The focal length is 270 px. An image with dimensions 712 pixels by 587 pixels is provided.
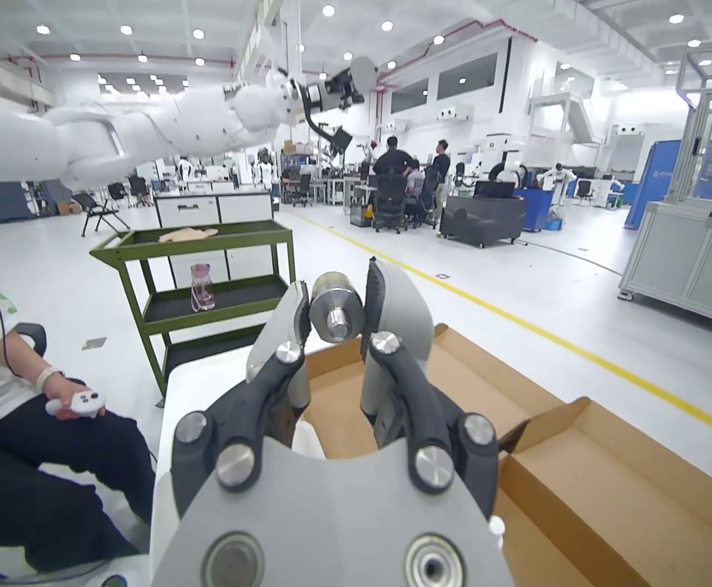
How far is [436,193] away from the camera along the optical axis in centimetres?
417.0

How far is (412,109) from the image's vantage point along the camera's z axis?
6111 millimetres

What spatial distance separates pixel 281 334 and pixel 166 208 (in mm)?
1820

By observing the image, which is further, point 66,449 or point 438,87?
point 438,87

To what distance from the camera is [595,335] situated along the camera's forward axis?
1540 mm

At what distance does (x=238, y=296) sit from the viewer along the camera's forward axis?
4.279 ft

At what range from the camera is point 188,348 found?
1.311 metres

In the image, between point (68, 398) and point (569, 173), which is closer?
point (68, 398)

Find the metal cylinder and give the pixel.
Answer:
(336, 312)

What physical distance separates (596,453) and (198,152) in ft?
2.815

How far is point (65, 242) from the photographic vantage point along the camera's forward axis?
11.115ft

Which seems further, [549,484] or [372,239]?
[372,239]

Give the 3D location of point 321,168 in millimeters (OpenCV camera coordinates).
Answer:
(-577, -2454, 5767)

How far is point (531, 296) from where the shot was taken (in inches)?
80.09

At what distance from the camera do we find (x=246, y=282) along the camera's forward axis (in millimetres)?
1413

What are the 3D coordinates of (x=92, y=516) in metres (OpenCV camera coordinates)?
(-0.509, 0.473, 0.460)

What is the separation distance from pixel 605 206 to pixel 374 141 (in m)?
4.612

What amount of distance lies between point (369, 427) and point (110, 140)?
66.1 cm
